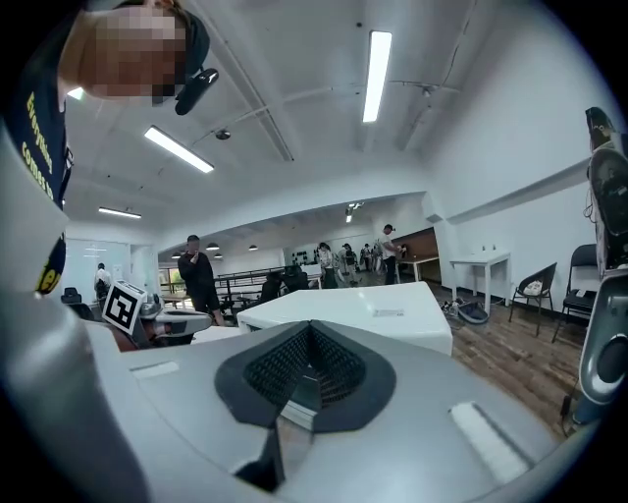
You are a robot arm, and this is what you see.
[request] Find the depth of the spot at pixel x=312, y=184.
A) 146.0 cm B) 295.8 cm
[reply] B
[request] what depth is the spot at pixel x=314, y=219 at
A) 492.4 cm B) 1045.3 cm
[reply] A
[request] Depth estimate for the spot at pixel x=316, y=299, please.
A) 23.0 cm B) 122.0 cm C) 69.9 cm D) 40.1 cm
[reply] D
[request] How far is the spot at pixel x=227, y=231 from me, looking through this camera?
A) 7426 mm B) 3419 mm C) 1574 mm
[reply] B
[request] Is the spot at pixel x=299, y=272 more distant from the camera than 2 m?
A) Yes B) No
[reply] A
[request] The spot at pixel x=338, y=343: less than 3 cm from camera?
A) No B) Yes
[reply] A
